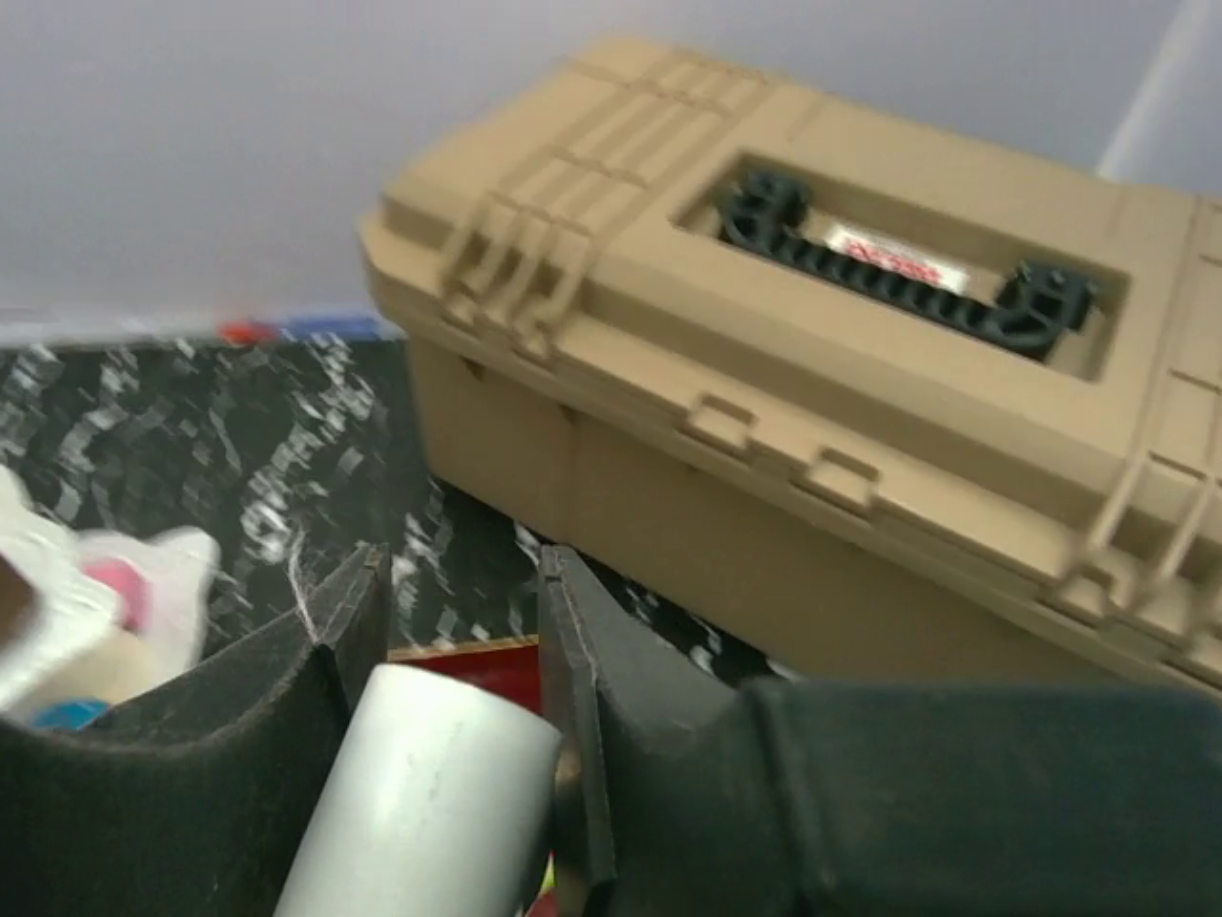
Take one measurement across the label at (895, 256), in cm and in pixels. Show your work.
Real span ~ 6.0 cm
Edge pixels: (830, 233), (966, 282)
Apparent span = sqrt((966 - 830)**2 + (282 - 233)**2) = 145 px
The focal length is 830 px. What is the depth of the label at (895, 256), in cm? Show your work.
Depth = focal length * real span / apparent span = 830 * 6.0 / 145 = 34.3 cm
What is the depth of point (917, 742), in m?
0.033
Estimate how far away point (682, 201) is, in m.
0.355
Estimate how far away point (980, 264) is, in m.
0.355
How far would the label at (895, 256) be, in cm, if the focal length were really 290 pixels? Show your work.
Depth = focal length * real span / apparent span = 290 * 6.0 / 145 = 12.0 cm
